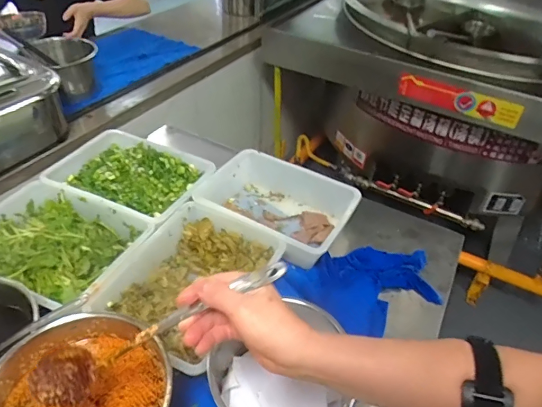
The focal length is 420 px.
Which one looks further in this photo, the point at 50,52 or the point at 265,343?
the point at 50,52

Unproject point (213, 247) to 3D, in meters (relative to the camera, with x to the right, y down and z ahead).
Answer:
(-0.103, 0.078, 0.754)

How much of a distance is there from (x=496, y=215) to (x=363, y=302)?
3.917 ft

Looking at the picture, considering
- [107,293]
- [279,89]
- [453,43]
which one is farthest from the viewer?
[279,89]

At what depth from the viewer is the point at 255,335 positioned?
0.350 m

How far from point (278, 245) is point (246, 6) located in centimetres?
124.5

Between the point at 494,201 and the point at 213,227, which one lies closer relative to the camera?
the point at 213,227

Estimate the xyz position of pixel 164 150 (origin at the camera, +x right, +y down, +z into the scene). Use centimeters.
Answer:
(-22.0, -11.0, 88.7)

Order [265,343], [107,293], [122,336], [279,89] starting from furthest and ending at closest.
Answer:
1. [279,89]
2. [107,293]
3. [122,336]
4. [265,343]

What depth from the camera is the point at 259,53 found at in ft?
4.902

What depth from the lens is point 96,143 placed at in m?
0.896

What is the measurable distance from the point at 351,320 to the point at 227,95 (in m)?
1.053

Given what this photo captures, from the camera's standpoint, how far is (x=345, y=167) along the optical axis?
5.810 feet

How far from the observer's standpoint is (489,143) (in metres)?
1.344

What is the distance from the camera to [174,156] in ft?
2.867

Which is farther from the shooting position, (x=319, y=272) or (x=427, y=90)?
(x=427, y=90)

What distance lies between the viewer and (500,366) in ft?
1.087

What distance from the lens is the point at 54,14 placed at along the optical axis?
153.0 centimetres

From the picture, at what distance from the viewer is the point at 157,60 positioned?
136.4 cm

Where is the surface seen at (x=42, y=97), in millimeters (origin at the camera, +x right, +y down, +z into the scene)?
(-494, -230, 930)

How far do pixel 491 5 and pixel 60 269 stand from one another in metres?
1.626

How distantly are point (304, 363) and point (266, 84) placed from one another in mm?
1415

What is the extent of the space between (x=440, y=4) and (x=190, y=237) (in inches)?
50.77
